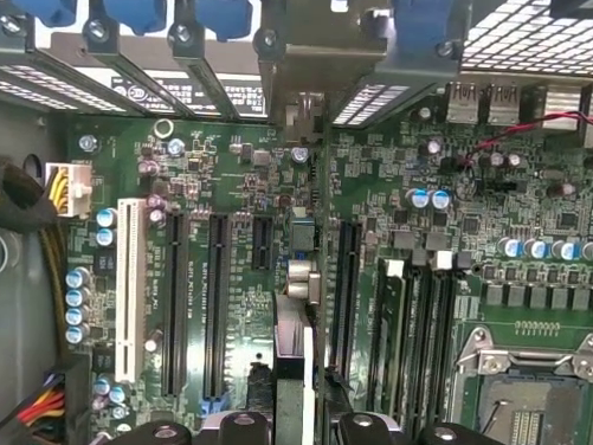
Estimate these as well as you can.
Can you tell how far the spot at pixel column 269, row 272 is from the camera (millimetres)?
223 millimetres.
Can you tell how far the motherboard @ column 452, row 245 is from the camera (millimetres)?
225 millimetres.
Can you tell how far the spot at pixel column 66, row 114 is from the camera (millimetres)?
211 millimetres.
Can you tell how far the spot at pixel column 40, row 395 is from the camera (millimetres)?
189 millimetres.
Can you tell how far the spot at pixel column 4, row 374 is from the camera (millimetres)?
182 millimetres.
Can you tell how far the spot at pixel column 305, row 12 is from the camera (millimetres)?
108 millimetres.
